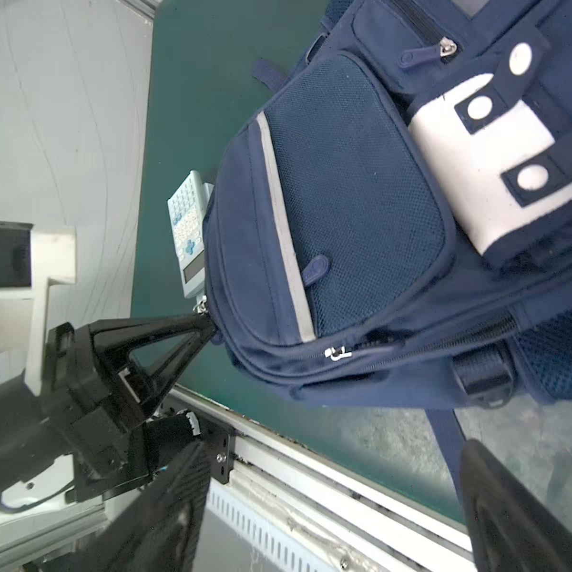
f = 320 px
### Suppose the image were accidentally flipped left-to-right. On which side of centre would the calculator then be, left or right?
Right.

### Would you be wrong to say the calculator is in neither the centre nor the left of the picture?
Yes.

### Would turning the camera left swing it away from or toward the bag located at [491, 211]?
Away from.

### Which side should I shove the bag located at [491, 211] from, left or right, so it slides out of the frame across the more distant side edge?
Right.

